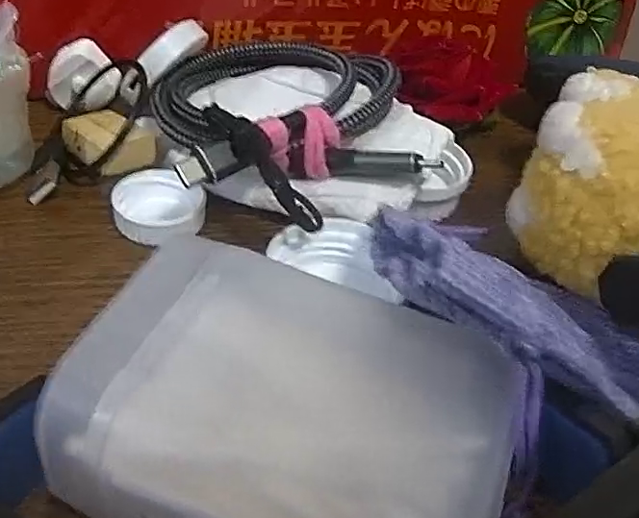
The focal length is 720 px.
Can you tell me which is farther away, the surface at (253, 243) or the surface at (46, 42)?
=> The more distant is the surface at (46, 42).
Can you tell me which is farther away, the surface at (619, 21) or the surface at (575, 160)?
=> The more distant is the surface at (619, 21).
Can you tell me which is farther away, the surface at (600, 309) or the surface at (194, 286)?
=> The more distant is the surface at (600, 309).
